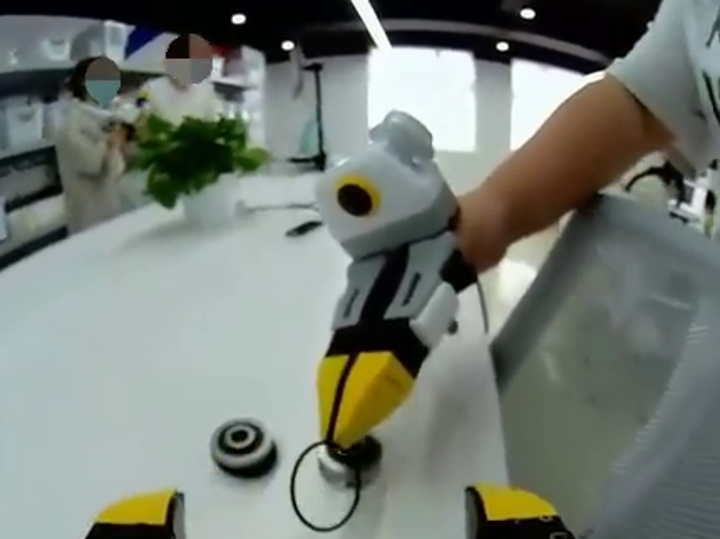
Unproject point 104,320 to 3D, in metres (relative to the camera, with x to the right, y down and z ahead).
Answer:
(-0.337, 0.055, 0.381)

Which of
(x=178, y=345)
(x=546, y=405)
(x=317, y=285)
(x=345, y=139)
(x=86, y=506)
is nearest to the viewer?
(x=86, y=506)

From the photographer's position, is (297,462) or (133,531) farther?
(297,462)

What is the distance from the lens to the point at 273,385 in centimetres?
28.0

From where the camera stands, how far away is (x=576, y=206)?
290 millimetres

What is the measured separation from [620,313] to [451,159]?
480.5 cm

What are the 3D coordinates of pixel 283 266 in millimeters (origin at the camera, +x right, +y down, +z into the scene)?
(-119, -5, 552)

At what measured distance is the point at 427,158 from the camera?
214mm

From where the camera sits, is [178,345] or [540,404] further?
[178,345]

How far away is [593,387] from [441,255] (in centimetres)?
16.3

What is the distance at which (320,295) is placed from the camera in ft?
1.47

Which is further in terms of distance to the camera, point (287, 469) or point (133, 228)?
point (133, 228)

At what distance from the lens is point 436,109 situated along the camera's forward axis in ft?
14.74

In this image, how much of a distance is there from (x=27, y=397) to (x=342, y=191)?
364mm

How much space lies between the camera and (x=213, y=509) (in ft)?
0.53

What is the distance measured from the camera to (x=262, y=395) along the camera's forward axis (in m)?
0.27

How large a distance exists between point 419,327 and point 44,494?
28.1 cm

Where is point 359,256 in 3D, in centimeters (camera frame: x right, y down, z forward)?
(0.0, -0.9, 24.7)

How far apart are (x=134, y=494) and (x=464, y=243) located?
0.924ft

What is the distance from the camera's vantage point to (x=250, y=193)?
4.237ft

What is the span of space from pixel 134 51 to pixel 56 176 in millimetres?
1581

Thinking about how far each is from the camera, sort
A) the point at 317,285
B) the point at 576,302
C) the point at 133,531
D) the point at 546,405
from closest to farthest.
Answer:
the point at 133,531
the point at 546,405
the point at 576,302
the point at 317,285

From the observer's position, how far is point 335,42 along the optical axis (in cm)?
445.9
